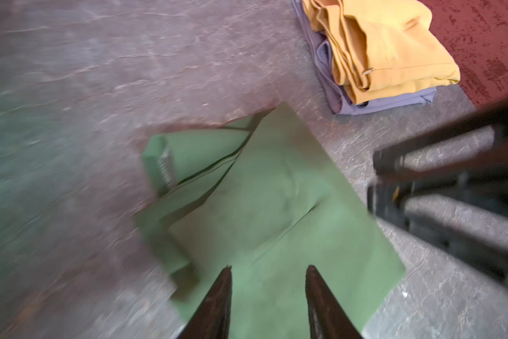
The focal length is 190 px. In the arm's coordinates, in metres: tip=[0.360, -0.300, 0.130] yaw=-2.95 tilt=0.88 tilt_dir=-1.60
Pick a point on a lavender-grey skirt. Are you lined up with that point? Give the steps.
Lavender-grey skirt: pixel (395, 101)
Going straight down, the gripper lands at: (244, 264)
Gap right in the image ~ 0.240 m
Gap up in the image ~ 0.222 m
Image right, in the arm's axes = (cos(yaw), sin(yaw)) = (cos(-2.95), sin(-2.95)) = (-0.982, -0.190)
Image up, in the arm's axes = (-sin(yaw), cos(yaw)) = (0.190, -0.982)
Move = gap right * image right + gap up * image up = 0.240 * (-0.982, -0.190) + 0.222 * (0.190, -0.982) = (-0.194, -0.264) m
Target = tip + move = (0.360, -0.300) + (-0.194, -0.264) = (0.166, -0.564) m
Length of the move = sqrt((-0.194)**2 + (-0.264)**2) = 0.328 m
Lined up (within 0.02 m)? 0.328 >= 0.02, so no
